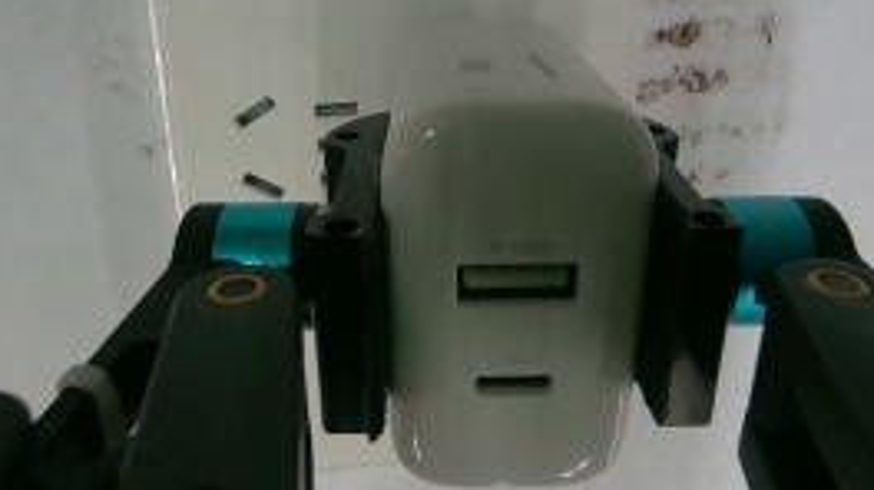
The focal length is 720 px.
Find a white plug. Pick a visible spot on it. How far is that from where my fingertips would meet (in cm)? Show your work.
Where the fingertips would meet: pixel (479, 216), depth ≈ 11.2 cm
White plug: pixel (518, 177), depth ≈ 8.1 cm
Ahead = object depth − fingertip depth = 8.1 − 11.2 = -3.1 cm
Right of the fingertips ≈ 0.2 cm
Down from the fingertips ≈ -0.6 cm
Total distance = √(ahead² + right² + down²) = √((-3.1)² + 0.2² + (-0.6)²) = 3.2 cm
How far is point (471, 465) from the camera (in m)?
0.095
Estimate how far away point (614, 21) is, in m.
0.131
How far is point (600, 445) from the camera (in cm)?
9.5
